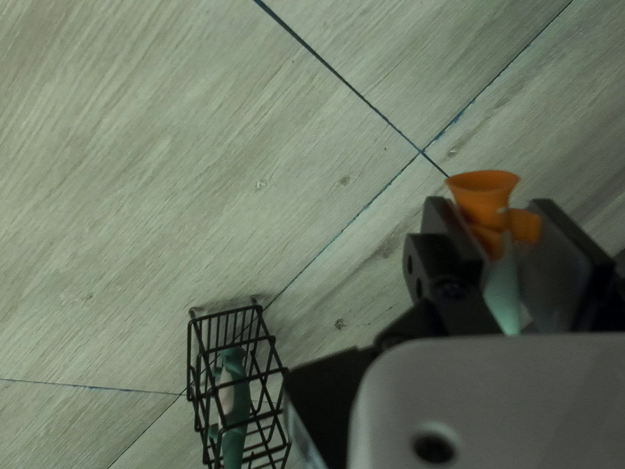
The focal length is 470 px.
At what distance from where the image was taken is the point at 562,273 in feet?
0.408

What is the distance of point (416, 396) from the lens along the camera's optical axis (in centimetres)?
7.3

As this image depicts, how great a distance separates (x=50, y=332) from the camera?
1.030ft

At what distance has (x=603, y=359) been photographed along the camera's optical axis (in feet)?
0.257

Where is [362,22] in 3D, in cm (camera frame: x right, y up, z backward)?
(2.7, 11.6, -25.8)

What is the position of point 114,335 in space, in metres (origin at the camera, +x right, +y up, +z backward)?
(-0.146, -0.075, -0.343)

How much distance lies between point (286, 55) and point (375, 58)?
5.7cm

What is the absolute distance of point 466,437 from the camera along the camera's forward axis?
0.068 m

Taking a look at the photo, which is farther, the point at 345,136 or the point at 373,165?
the point at 373,165

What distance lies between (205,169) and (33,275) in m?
0.122

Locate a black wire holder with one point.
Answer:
(256,310)

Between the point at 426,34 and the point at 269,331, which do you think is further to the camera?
the point at 269,331

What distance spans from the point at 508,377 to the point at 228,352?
33.0cm

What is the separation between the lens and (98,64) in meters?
0.215

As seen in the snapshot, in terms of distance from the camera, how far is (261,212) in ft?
1.055

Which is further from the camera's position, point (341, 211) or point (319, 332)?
point (319, 332)

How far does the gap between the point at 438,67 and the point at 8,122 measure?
0.244 metres

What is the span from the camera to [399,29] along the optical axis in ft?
0.885
